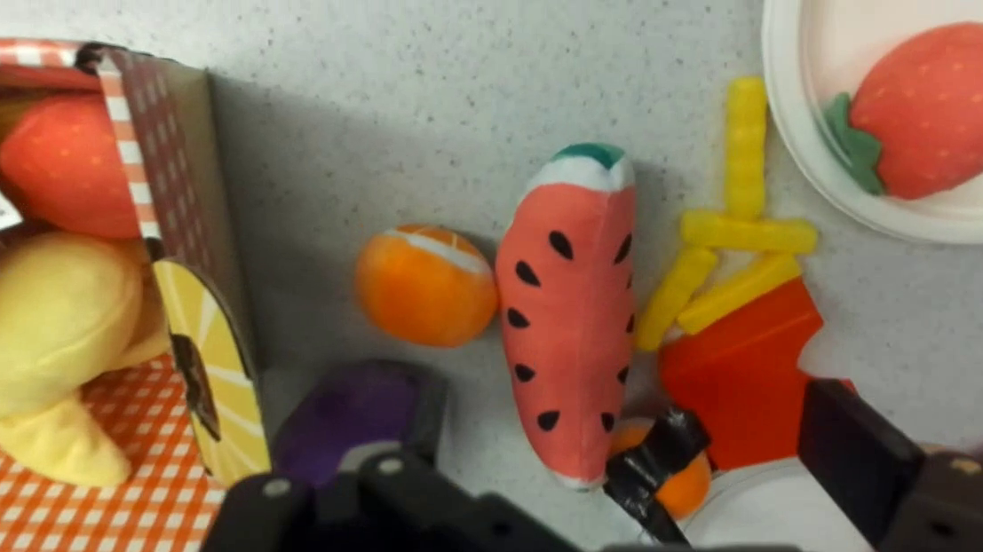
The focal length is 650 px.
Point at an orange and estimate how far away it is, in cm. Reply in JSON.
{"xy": [428, 286], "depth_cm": 23.8}
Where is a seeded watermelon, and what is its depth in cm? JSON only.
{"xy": [570, 311], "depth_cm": 23.5}
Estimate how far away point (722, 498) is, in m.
0.331
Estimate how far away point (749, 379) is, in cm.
26.6
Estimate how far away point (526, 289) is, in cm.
23.8
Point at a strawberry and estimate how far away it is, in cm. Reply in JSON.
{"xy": [953, 106], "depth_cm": 18.7}
